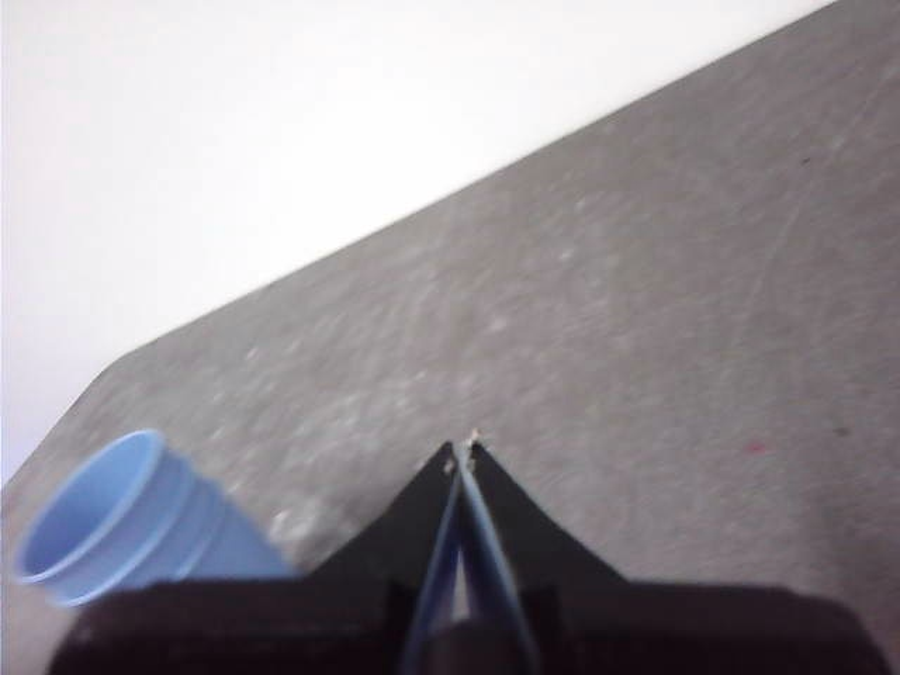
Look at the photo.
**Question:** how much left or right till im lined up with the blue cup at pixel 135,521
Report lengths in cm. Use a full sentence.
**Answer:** For the fingers to line up with the blue cup at pixel 135,521, the hand should shift 13.8 centimetres left.

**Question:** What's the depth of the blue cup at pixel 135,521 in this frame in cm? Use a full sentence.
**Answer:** The camera sees the blue cup at pixel 135,521 at a depth of 27.2 centimetres.

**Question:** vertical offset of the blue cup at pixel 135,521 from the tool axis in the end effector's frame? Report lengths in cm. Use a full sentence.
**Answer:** The gripper's vertical error to the blue cup at pixel 135,521, expressed in its own frame, is 10.0 centimetres down.

